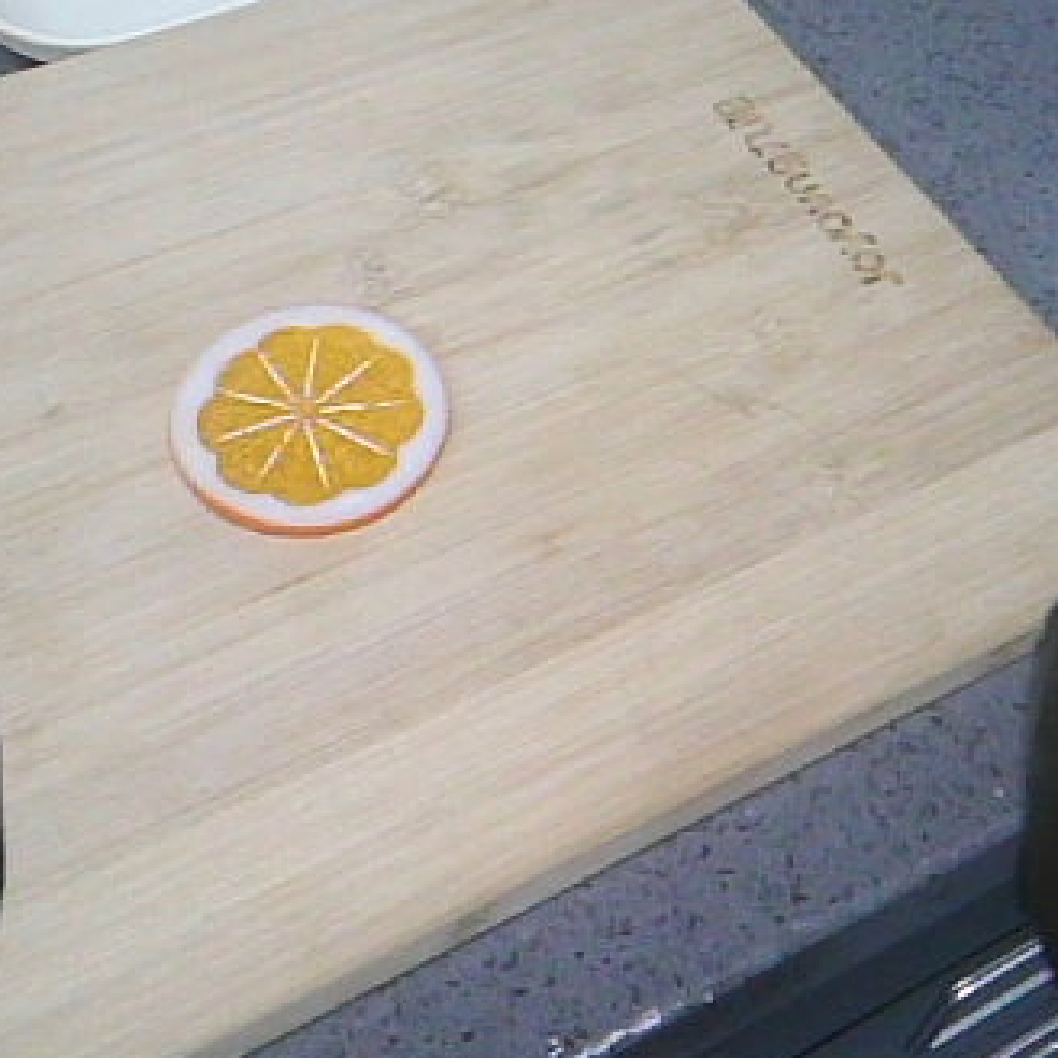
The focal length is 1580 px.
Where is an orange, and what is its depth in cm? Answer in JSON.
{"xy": [308, 420], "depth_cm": 32.9}
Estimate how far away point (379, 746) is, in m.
0.290
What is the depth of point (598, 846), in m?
0.281
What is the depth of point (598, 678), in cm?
30.0
